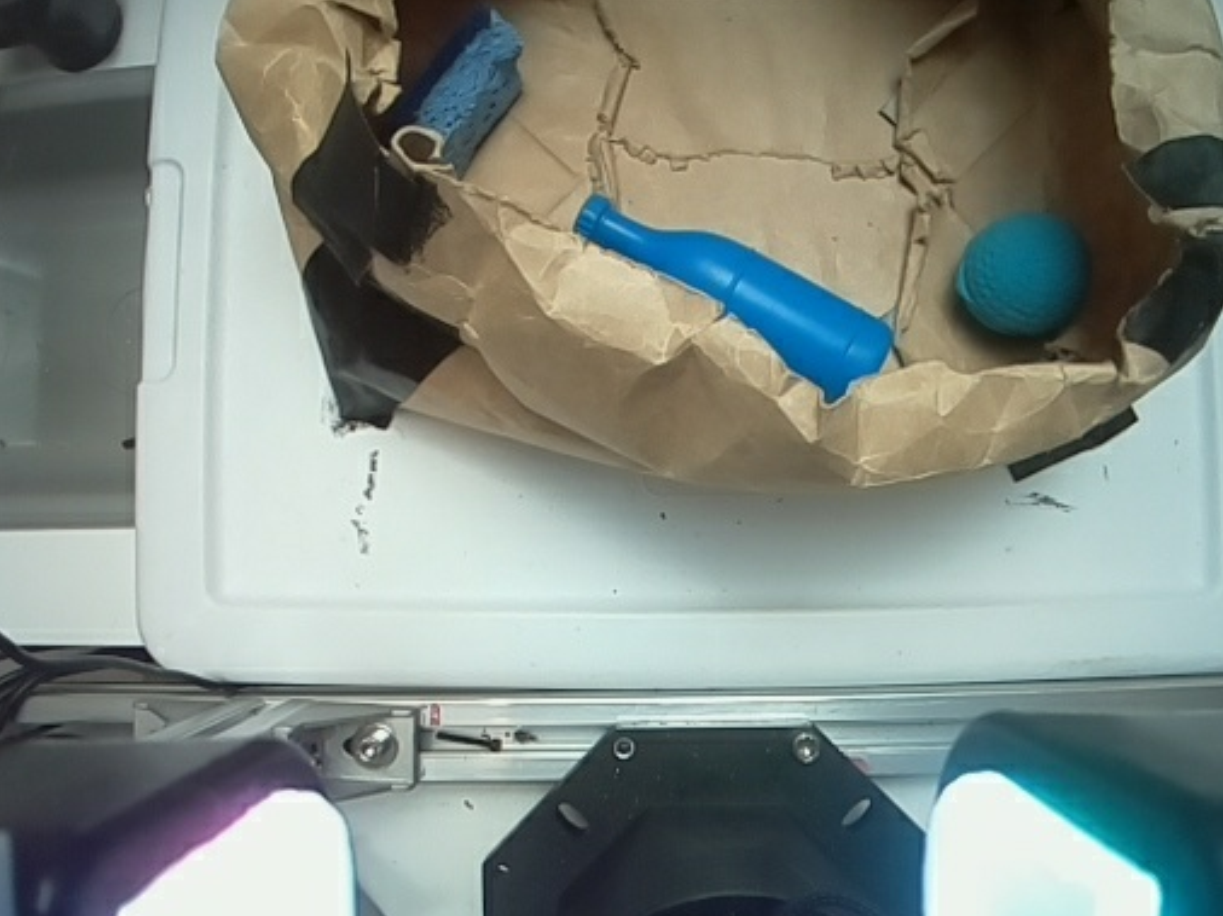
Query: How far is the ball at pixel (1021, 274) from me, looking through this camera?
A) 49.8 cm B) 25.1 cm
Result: B
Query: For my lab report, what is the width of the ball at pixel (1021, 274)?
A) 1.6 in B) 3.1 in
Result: A
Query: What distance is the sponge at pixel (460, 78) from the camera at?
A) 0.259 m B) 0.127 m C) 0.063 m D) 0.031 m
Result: A
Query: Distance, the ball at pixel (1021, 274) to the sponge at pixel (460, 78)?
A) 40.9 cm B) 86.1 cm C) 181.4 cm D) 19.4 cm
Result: D
